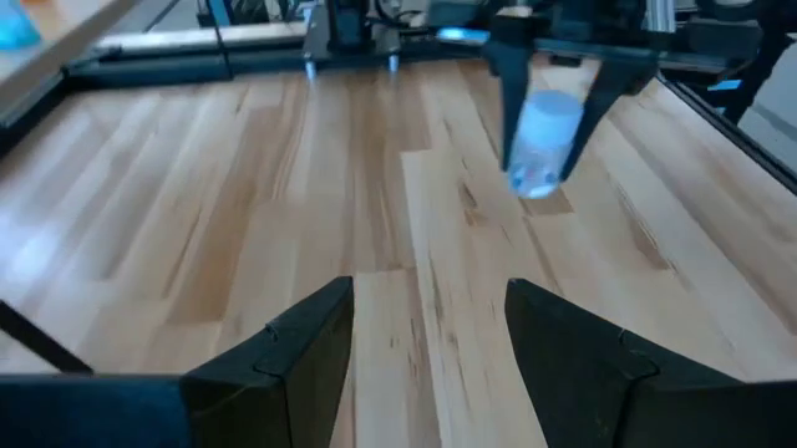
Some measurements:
Query: For alignment with the bottle at (20, 36), is a left correction of the hand required?
a. Yes b. No
Result: a.
Query: fingertips to the white cap, full move in tool frame pls
a. right: 7.8cm / up: 3.0cm / forward: 14.3cm b. left: 7.8cm / down: 3.0cm / forward: 14.3cm c. right: 7.8cm / down: 3.0cm / forward: 14.3cm d. left: 7.8cm / up: 3.0cm / forward: 14.3cm
Result: a.
Query: How far forward, along the gripper's axis, is the bottle at (20, 36) from the tips of the jaws?
a. 15.4cm b. 27.5cm c. 8.6cm
Result: a.
